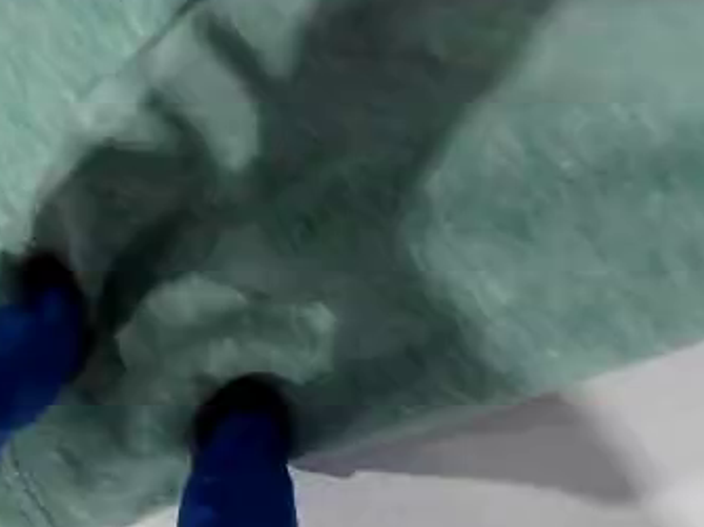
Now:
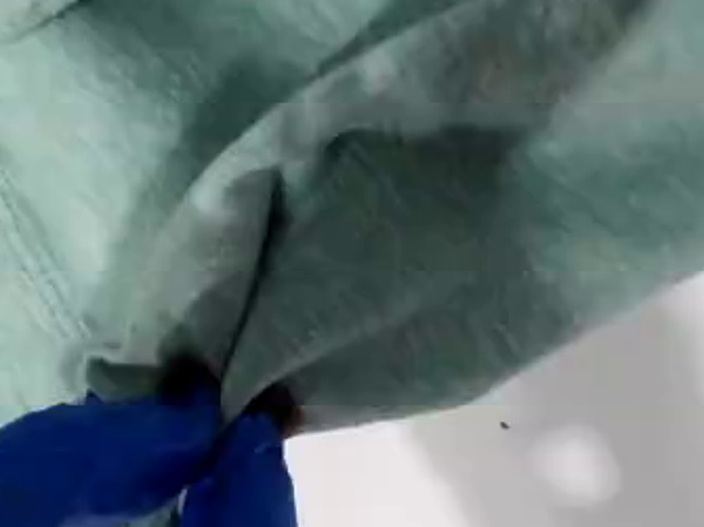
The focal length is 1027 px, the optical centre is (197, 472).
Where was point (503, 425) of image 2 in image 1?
out of view
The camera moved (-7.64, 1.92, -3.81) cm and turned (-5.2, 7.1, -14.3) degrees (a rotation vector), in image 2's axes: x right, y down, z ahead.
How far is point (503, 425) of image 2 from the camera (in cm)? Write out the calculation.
Same point in image 1: out of view, so can't triangulate
Depth ~ 19.4 cm
